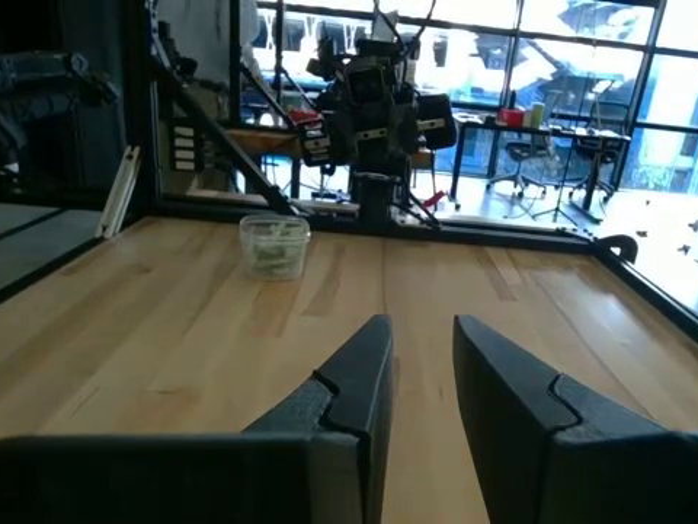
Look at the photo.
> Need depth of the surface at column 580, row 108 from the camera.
422cm
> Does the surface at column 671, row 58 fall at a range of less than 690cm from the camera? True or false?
true
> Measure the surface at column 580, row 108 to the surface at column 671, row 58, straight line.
87cm
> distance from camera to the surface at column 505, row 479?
8cm
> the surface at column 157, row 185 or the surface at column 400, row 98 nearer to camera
the surface at column 400, row 98
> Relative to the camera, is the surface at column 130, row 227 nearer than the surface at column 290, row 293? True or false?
false
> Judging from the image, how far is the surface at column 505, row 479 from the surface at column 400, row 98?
56cm
